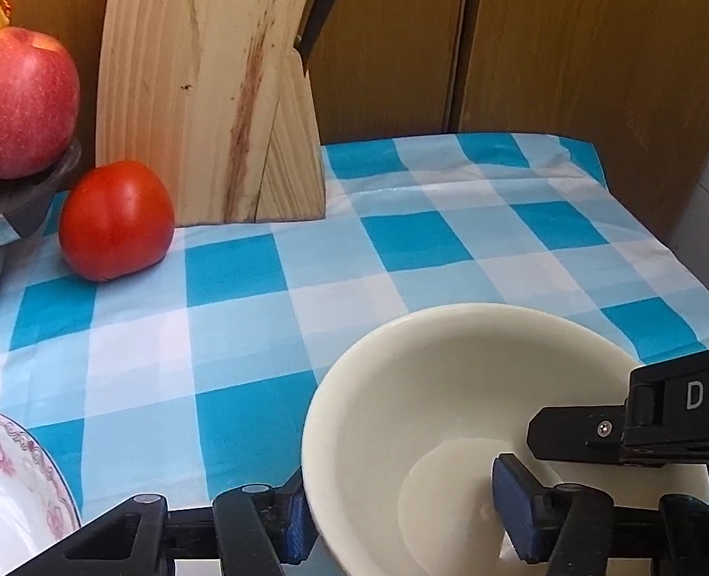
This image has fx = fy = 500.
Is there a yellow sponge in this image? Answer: no
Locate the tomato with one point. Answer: <115, 220>
